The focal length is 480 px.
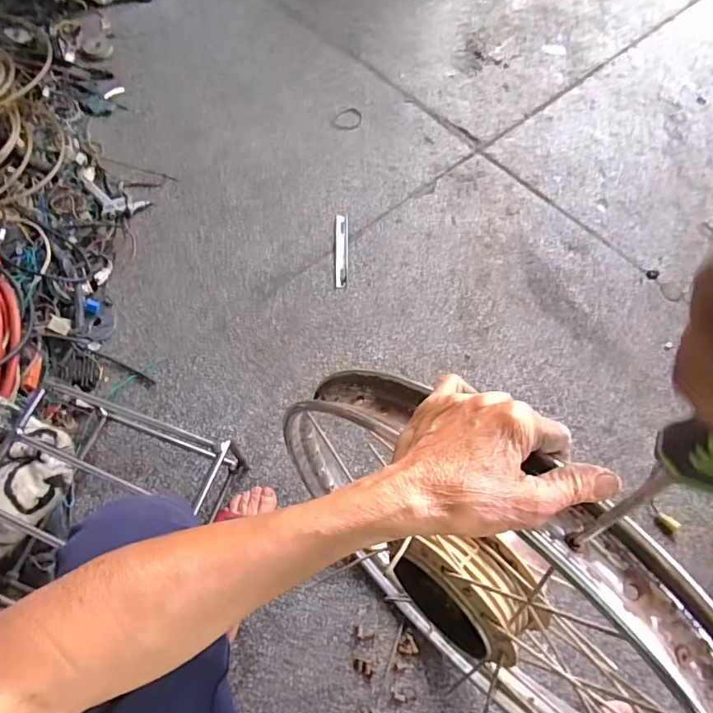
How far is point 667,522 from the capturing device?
0.773 m

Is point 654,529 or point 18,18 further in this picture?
point 18,18

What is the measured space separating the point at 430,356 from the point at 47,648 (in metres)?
0.736

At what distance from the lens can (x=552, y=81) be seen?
49.05 inches

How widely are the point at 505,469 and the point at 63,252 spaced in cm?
85.5

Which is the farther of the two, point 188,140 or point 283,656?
point 188,140

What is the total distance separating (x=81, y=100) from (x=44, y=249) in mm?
449

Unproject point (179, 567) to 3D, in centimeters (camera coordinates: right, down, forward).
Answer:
(-8.4, 10.0, 20.9)

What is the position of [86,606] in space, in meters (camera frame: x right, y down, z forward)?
(-0.120, 0.111, 0.191)

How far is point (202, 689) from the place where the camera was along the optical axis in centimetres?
27.7

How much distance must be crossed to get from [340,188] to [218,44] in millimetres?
534

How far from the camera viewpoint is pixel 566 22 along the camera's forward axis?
1.375m

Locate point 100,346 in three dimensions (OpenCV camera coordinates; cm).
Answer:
(-43.9, -1.7, 77.2)

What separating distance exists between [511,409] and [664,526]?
678mm

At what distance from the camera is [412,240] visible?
97.3cm

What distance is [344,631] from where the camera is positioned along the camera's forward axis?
0.646m

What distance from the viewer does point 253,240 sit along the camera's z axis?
93.3 centimetres

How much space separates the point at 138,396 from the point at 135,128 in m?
0.646

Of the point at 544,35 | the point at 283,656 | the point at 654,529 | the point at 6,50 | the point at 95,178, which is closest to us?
the point at 283,656

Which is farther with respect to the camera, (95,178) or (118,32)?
(118,32)

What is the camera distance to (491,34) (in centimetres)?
131.0

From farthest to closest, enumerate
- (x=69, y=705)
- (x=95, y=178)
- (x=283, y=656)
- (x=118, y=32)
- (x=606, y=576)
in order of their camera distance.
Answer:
1. (x=118, y=32)
2. (x=95, y=178)
3. (x=283, y=656)
4. (x=606, y=576)
5. (x=69, y=705)

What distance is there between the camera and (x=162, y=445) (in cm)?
72.3
